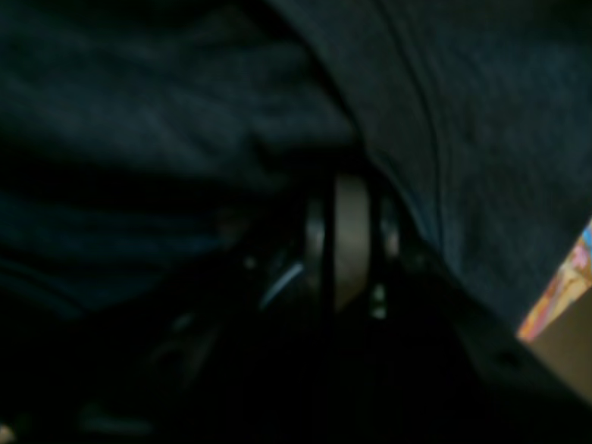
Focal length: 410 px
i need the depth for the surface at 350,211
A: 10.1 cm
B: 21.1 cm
A
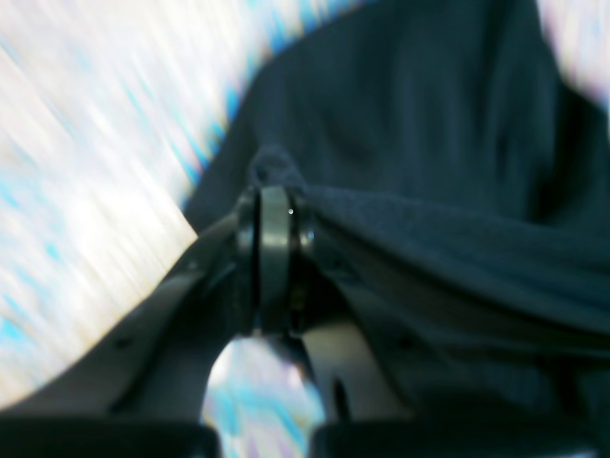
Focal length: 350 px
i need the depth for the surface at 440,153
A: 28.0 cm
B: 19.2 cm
B
